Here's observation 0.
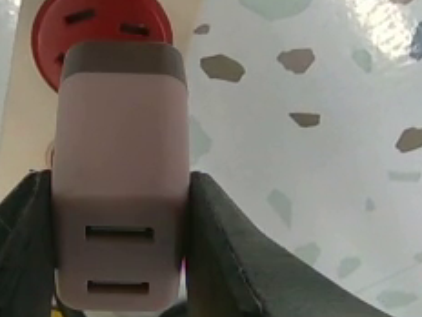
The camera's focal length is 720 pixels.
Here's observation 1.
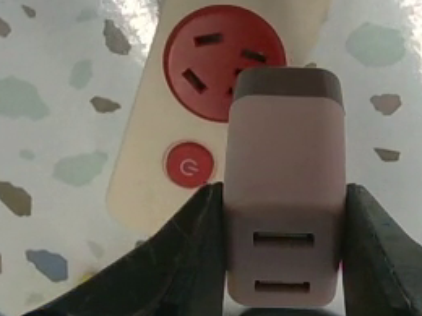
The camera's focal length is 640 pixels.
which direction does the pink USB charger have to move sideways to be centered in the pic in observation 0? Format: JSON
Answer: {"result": "right"}
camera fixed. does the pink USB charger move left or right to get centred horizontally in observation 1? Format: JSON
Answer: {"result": "left"}
